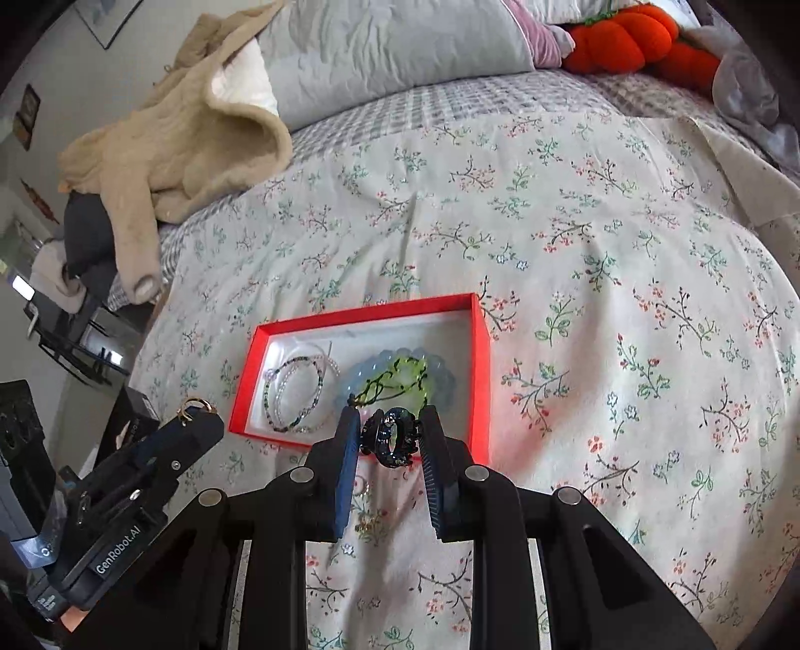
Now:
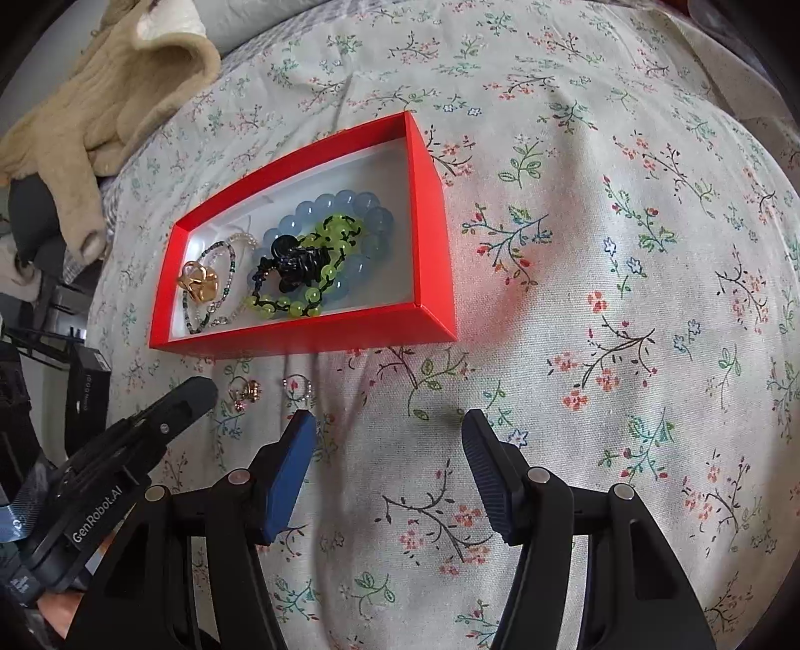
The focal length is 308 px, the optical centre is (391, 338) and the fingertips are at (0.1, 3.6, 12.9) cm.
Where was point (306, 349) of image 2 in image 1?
[369, 460]
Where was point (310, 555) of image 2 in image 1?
[345, 613]
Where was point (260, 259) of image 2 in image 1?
[348, 393]
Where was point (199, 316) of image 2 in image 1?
[283, 420]
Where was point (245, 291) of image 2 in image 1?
[328, 410]
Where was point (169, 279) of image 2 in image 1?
[252, 376]
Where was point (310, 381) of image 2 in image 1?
[368, 482]
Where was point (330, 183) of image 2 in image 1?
[406, 335]
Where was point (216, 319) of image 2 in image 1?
[300, 427]
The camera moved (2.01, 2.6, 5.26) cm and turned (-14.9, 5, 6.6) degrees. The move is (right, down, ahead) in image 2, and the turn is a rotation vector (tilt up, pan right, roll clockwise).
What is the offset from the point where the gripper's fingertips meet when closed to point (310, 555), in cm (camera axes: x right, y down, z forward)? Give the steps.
In image 1: (345, 613)
Lens distortion: too large to triangulate
Depth ≈ 13.9 cm
Right of the camera ≈ -4.6 cm
Down from the camera ≈ 12.4 cm
Offset = (right, down, depth) − fingertips = (-4.6, 12.4, 13.9) − (0.1, 3.6, 12.9) = (-4.7, 8.8, 1.0) cm
Between the fingers? no
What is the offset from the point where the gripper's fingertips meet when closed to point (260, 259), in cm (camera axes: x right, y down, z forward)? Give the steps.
In image 1: (348, 393)
Lens distortion: too large to triangulate
Depth ≈ 13.6 cm
Right of the camera ≈ -6.3 cm
Down from the camera ≈ -3.8 cm
Offset = (right, down, depth) − fingertips = (-6.3, -3.8, 13.6) − (0.1, 3.6, 12.9) = (-6.4, -7.4, 0.7) cm
Between the fingers? no
